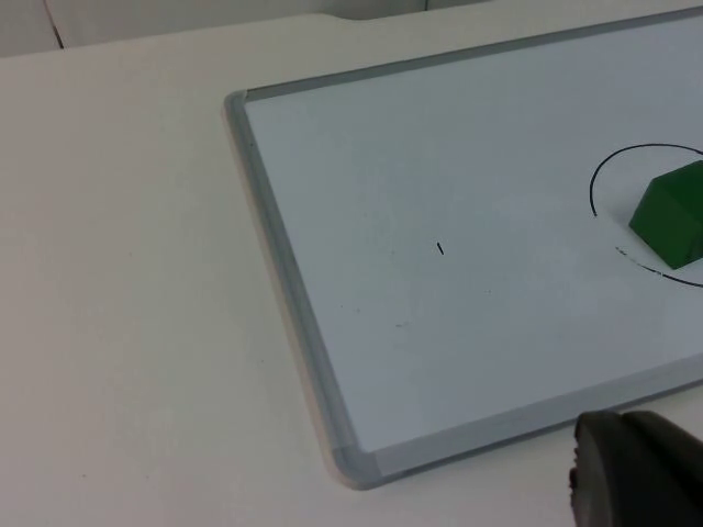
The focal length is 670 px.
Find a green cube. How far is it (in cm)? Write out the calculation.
Position in the image: (667, 220)
Opposite edges: (666, 174), (666, 262)
Apparent size = 262 - 174 = 88 px
True size ≈ 6.5 cm
Distance from the camera = focal length × true size / apparent size = 670 × 6.5 / 88 = 49.5 cm
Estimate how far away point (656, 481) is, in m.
0.09
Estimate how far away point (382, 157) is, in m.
0.57
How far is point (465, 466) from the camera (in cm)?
39.9
